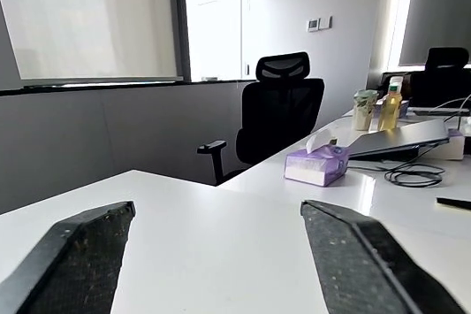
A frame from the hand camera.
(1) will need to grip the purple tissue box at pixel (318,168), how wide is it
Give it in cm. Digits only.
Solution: 8
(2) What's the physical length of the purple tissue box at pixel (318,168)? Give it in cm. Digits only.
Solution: 13
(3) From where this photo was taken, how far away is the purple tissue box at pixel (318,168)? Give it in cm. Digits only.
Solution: 55
